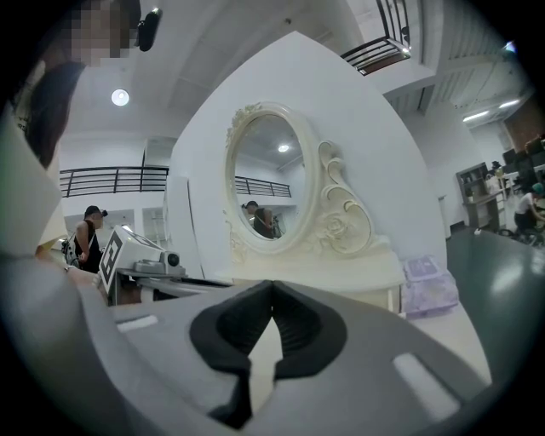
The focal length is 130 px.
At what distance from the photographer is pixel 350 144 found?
0.301 m

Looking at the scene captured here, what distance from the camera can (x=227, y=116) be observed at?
720mm

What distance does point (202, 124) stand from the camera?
41.94 inches

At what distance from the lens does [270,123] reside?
18.62 inches

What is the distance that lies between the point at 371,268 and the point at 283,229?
1.042 ft

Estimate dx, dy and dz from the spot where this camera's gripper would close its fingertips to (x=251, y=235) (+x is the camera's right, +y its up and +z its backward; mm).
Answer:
(-94, -28, -468)

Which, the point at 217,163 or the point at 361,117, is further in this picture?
the point at 217,163

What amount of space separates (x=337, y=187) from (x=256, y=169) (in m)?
0.398

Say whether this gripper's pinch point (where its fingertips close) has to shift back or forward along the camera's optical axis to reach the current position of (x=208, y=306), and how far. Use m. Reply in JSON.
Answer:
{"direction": "back", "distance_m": 0.051}

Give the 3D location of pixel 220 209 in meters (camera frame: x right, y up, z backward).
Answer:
(-0.347, 0.057, -0.805)

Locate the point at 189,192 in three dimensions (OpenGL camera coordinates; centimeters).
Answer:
(-98.2, 29.9, -132.0)

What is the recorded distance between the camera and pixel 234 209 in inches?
25.67

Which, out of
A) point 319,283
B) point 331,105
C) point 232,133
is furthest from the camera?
point 232,133

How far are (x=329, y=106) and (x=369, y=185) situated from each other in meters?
0.285

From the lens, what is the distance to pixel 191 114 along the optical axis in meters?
3.498

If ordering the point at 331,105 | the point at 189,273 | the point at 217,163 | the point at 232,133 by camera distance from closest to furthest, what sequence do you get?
1. the point at 331,105
2. the point at 232,133
3. the point at 217,163
4. the point at 189,273

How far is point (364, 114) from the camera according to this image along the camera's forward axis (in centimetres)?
25.9

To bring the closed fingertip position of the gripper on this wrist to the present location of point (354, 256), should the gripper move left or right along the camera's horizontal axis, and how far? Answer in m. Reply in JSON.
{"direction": "right", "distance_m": 0.215}

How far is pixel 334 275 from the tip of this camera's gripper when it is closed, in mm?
212

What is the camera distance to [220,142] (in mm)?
781

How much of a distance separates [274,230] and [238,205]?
27.3cm

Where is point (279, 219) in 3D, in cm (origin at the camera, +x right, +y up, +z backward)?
(2.3, -0.6, -50.0)

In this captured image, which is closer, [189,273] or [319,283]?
[319,283]

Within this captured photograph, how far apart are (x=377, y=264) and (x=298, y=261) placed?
24.3 centimetres

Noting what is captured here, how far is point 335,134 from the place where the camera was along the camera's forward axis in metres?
0.324

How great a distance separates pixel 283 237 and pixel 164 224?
189.1 cm

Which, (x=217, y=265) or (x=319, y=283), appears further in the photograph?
(x=217, y=265)
